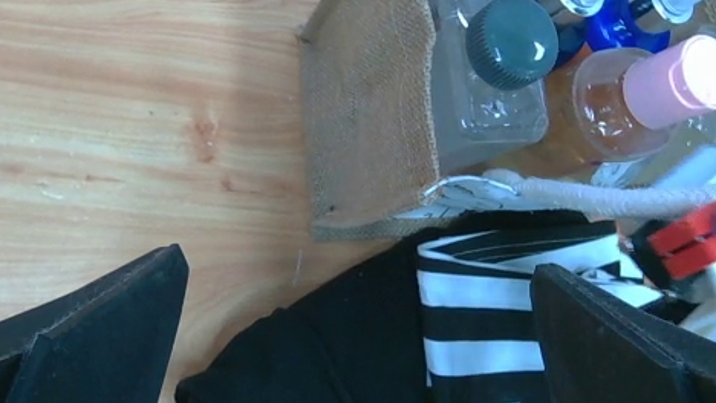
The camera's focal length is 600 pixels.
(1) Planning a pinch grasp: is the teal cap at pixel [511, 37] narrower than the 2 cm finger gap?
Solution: No.
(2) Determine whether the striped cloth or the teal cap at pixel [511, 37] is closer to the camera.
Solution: Should be the teal cap.
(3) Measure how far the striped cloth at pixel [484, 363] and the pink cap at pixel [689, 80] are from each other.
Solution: My estimate is 19.1 cm.
